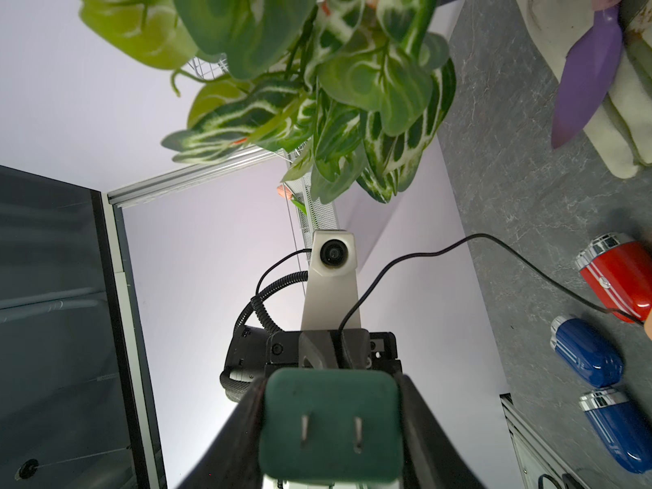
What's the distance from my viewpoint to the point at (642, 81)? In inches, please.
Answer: Depth: 7.8 inches.
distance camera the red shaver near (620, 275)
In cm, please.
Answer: The camera is 23.6 centimeters from the red shaver near (620, 275).
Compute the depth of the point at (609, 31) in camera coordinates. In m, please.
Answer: Approximately 0.206 meters.
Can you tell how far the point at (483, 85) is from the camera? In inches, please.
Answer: 16.5 inches, roughly.
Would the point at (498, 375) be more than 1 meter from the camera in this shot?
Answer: no
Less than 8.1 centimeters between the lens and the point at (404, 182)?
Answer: no
